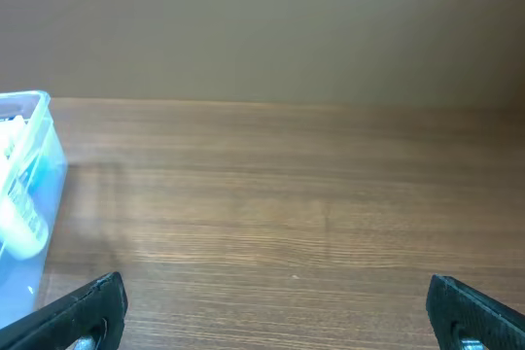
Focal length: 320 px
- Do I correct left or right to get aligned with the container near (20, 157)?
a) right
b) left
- b
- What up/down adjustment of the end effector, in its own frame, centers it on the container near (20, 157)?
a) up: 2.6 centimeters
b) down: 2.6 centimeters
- b
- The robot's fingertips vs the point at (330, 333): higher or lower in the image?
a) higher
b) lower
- a
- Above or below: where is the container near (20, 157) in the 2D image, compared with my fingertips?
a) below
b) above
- b
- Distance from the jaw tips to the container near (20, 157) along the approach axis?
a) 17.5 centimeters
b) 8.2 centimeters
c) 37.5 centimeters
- a
